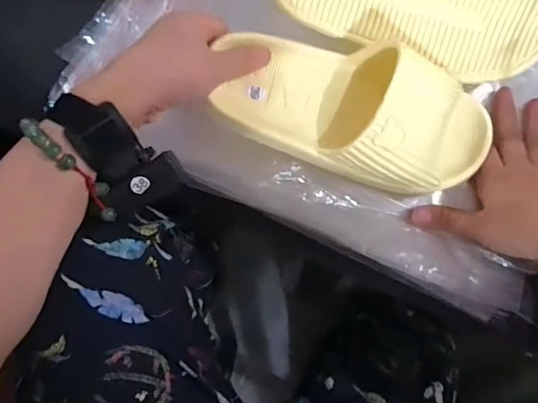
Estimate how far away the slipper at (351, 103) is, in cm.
37.0
